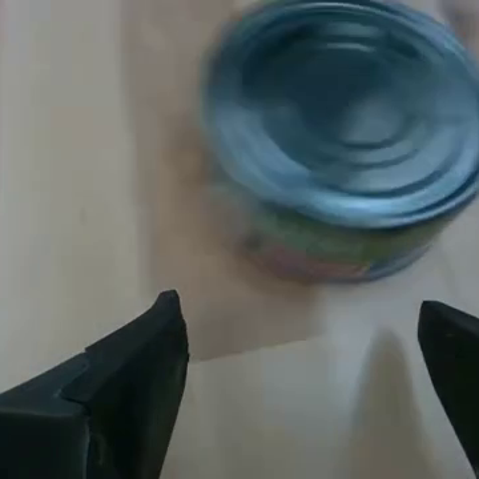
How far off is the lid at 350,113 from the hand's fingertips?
About 0.053 meters

